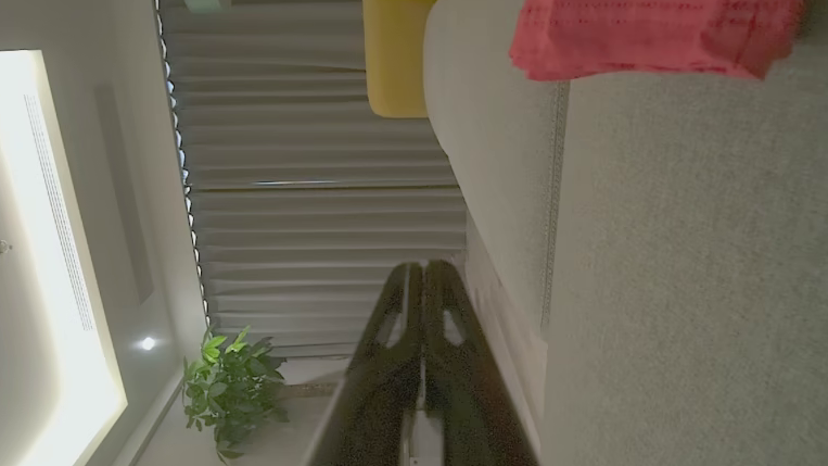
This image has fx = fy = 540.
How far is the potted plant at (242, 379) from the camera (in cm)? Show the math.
Physical size ≈ 66.7 cm
Endpoints: (187, 421), (273, 356)
Apparent size = √((273 - 187)² + (421 - 356)²) = 108 px
Depth = focal length × physical size / apparent size = 540 × 66.7 / 108 = 333.5 cm
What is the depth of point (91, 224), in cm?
322.3
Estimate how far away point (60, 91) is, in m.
2.942
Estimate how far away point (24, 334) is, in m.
2.849
